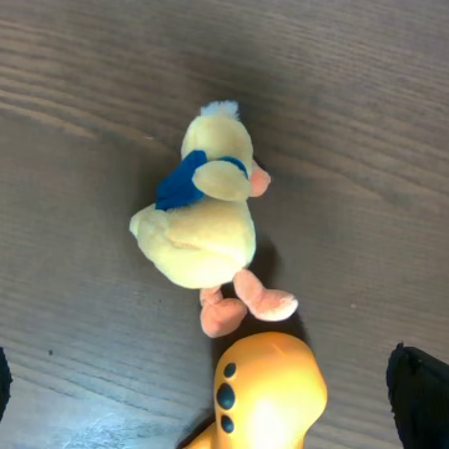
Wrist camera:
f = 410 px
1. A vertical partition drawn in the image halfway between the yellow toy at pixel 270,398 and the yellow plush duck at pixel 192,230 splits the picture in two. Which part holds the yellow plush duck at pixel 192,230: left or right?
Left.
2. Reading across the image the way English is read, which one comes later, the yellow plush duck at pixel 192,230 or the yellow toy at pixel 270,398?
The yellow toy.
